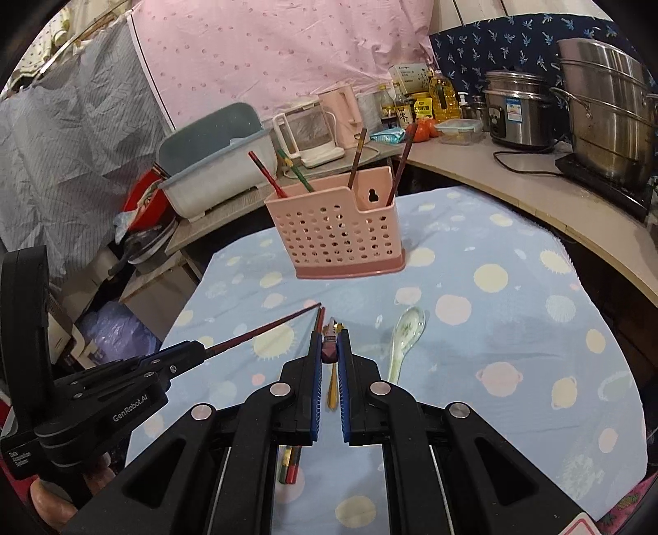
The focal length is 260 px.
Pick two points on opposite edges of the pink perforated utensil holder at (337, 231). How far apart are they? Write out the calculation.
Physical size ≈ 15.9 cm
Edge pixels: (326, 177), (343, 277)
Size in the image = sqrt((343 - 326)^2 + (277 - 177)^2) = 101 px
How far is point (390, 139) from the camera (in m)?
0.857
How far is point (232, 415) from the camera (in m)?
0.065
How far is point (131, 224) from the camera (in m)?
0.718
